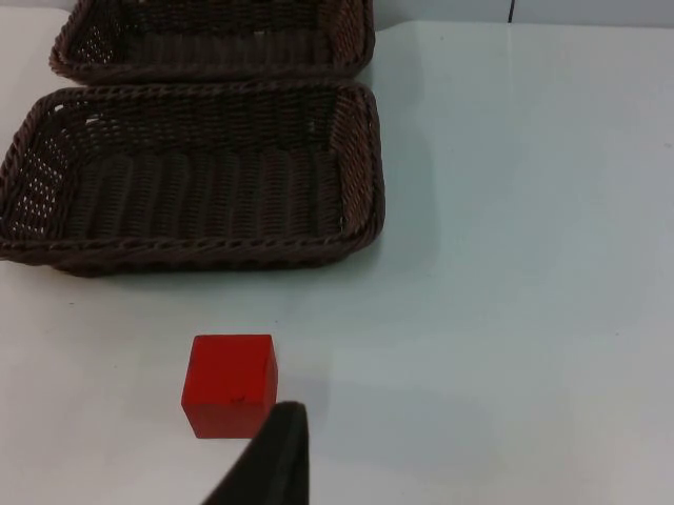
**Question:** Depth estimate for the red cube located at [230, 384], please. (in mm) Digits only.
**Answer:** 382

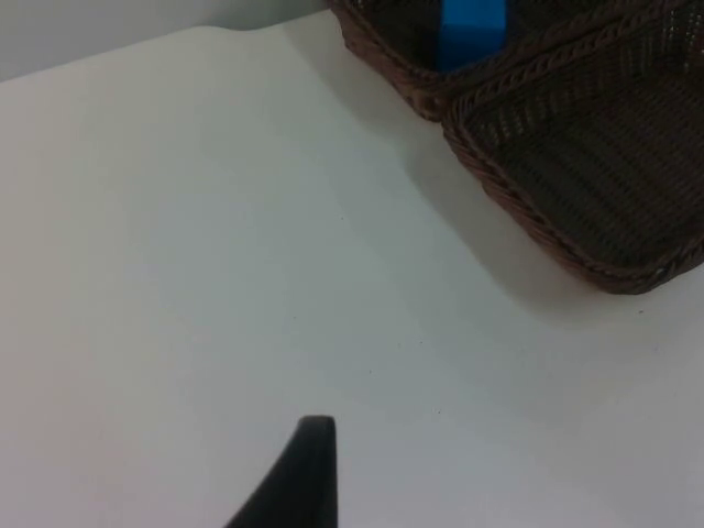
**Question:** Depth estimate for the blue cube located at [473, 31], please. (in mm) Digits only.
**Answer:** 526

